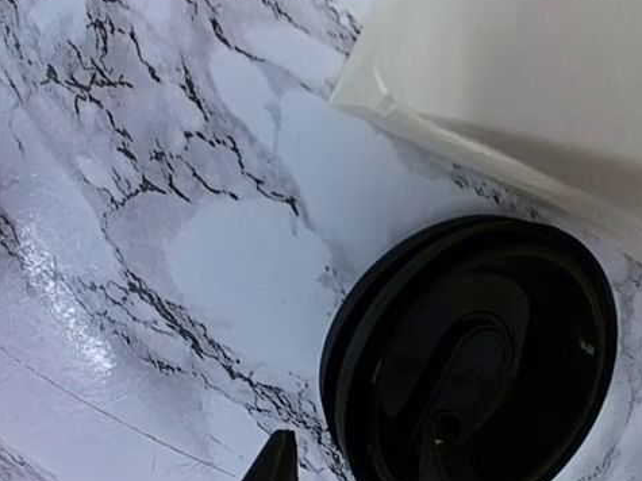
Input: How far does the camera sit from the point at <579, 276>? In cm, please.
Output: 11.3 cm
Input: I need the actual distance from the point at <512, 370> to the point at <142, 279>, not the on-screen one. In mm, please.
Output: 114 mm
